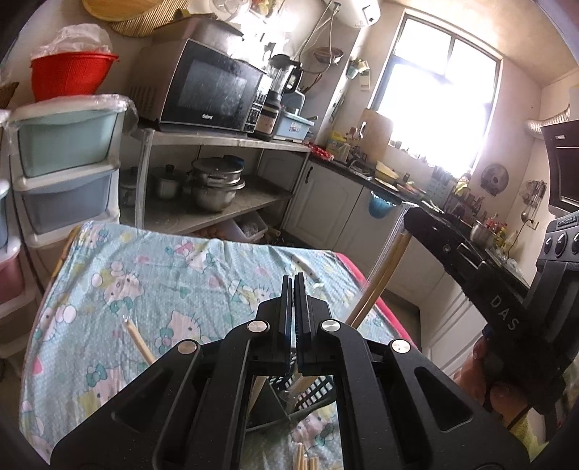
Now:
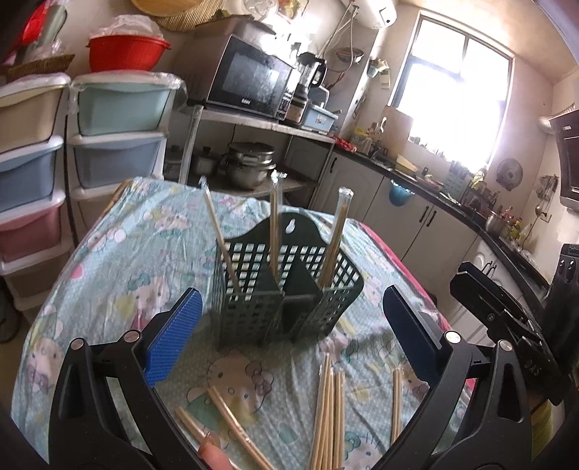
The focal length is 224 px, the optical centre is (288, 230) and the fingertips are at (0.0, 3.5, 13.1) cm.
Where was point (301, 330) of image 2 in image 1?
[271, 423]
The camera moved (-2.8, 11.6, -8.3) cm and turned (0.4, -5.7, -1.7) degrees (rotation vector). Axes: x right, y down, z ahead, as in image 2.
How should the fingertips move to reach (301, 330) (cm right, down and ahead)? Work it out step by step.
Same point in image 1: (271, 423)
Lens distortion: too large to triangulate
Estimated depth ~ 28.3 cm
Right of the camera ~ 1.8 cm
Down from the camera ~ 13.6 cm
Offset = (right, down, depth) - fingertips = (1.8, 13.6, 28.3) - (0.0, 3.5, 13.1) = (1.8, 10.1, 15.2) cm
Is that point where the fingertips would close? no
